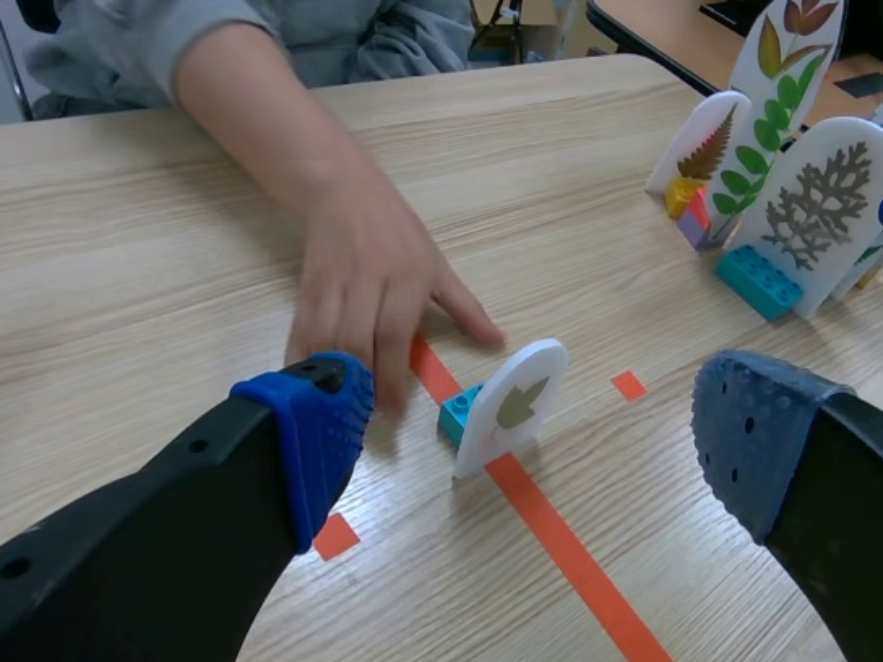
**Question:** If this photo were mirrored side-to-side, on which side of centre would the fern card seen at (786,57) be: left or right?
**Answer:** left

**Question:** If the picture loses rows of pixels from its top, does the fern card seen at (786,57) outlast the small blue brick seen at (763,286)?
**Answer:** no

